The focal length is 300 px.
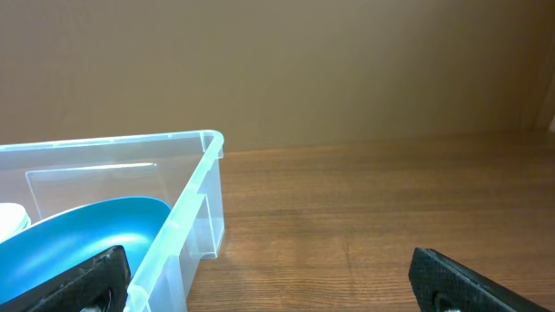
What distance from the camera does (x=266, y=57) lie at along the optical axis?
53.5 cm

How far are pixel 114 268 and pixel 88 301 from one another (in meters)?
0.01

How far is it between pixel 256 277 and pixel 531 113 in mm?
642

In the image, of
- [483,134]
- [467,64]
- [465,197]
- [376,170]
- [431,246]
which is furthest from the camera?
[483,134]

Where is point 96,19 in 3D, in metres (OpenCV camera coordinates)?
(-0.314, -0.238, 0.505)

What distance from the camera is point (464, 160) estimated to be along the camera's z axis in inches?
19.93

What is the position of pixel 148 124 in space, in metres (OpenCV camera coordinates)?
(-0.263, -0.064, 0.599)

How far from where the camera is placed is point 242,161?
22.19 inches

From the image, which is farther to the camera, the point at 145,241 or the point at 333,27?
the point at 333,27

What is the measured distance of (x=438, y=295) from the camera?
82 mm

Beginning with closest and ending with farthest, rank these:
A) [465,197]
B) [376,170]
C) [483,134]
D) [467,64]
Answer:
[465,197], [376,170], [467,64], [483,134]

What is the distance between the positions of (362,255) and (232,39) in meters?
0.41

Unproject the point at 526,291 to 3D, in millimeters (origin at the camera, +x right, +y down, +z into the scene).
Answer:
(233, 127, 275)

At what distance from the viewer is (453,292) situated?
7.5 cm

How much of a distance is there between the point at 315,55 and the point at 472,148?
34.0cm

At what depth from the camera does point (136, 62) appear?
541 mm

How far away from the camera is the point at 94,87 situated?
1.858 feet

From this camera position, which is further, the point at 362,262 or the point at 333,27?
the point at 333,27

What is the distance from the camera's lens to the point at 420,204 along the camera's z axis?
16.02 inches

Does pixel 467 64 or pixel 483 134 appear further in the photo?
pixel 483 134

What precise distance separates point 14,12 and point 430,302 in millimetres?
713

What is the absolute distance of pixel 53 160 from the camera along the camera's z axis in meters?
0.40

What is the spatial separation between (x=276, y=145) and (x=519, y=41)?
1.594ft
